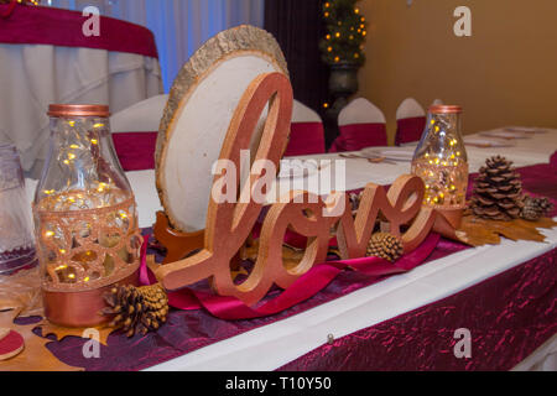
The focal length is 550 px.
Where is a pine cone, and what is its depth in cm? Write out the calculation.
Location: (498, 191)
Endpoints: (496, 219), (499, 156)
Size in the image = √((499 − 496)² + (219 − 156)²) = 63 px
Physical size ≈ 8.9 cm
Distance from the camera = focal length × physical size ÷ size in the image = 550 × 8.9 ÷ 63 = 77.7 cm
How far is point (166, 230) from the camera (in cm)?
55.4
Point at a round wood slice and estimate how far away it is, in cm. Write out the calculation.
Location: (207, 118)
Endpoints: (167, 214), (246, 26)
Size in the image = √((246 − 167)² + (214 − 26)²) = 204 px
Physical size ≈ 19.8 cm
Distance from the camera = focal length × physical size ÷ size in the image = 550 × 19.8 ÷ 204 = 53.4 cm
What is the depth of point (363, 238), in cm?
59.2
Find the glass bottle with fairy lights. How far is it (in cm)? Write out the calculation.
Location: (83, 217)
Endpoints: (83, 105), (83, 326)
Size in the image = 326 − 105 = 221 px
Physical size ≈ 18.5 cm
Distance from the camera = focal length × physical size ÷ size in the image = 550 × 18.5 ÷ 221 = 46.0 cm
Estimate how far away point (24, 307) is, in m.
0.487
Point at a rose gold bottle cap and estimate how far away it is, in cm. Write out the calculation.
Location: (78, 110)
Endpoints: (48, 109), (109, 111)
Size in the image = √((109 − 48)² + (111 − 109)²) = 61 px
Physical size ≈ 4.9 cm
Distance from the camera = focal length × physical size ÷ size in the image = 550 × 4.9 ÷ 61 = 44.2 cm
